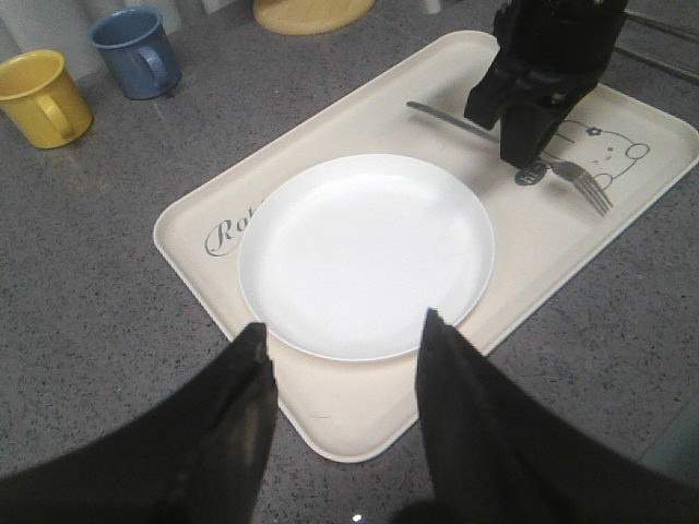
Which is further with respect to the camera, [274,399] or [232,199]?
[232,199]

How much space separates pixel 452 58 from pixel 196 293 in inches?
13.47

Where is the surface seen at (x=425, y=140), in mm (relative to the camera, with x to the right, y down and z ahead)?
(66, -86, 470)

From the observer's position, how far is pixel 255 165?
47.5cm

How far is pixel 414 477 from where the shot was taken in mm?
300

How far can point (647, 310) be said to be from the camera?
34.3 cm

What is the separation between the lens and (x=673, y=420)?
0.300 metres

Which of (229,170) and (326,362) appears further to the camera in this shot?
(229,170)

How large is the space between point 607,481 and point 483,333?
29.0 cm

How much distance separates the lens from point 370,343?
0.351 metres

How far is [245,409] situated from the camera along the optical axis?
0.300ft

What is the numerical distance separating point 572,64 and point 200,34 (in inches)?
18.65

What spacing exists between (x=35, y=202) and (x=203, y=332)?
23.8 cm

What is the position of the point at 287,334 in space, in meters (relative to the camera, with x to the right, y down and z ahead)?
(-0.042, 0.065, 0.362)

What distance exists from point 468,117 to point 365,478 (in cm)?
22.4

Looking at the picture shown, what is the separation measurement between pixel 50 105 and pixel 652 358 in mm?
524

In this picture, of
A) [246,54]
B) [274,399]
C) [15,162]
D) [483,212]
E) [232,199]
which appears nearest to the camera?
[274,399]

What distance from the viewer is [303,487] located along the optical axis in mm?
306

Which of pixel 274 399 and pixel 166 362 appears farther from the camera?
pixel 166 362

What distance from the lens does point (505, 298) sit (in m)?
0.362

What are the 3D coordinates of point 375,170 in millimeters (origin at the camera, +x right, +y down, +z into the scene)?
(20, -55, 442)

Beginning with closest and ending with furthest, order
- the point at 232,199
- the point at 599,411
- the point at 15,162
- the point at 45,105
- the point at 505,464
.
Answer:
the point at 505,464
the point at 599,411
the point at 232,199
the point at 45,105
the point at 15,162

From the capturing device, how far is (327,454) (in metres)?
0.310
